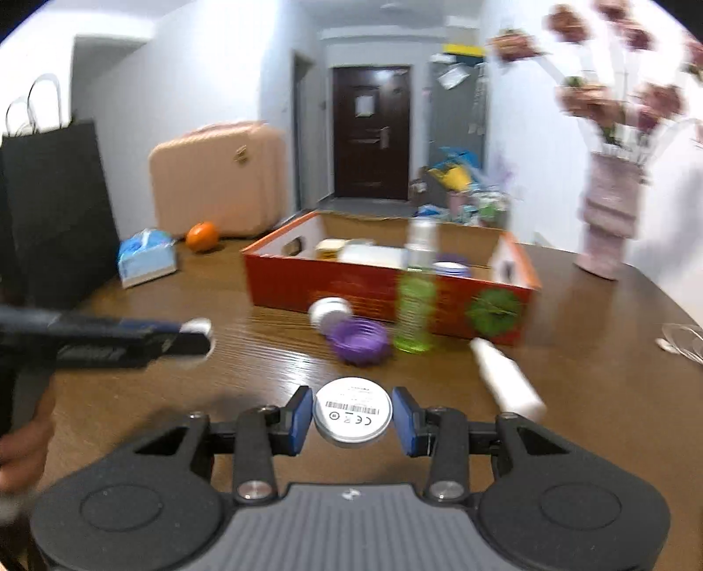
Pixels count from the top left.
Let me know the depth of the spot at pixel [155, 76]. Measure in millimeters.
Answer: about 2226 millimeters
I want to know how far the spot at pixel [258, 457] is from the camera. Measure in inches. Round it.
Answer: about 3 inches
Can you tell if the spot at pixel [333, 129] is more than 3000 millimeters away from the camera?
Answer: yes
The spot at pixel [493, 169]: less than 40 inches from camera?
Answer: no
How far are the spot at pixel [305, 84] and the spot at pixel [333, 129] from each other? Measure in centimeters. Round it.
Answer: about 110 centimeters
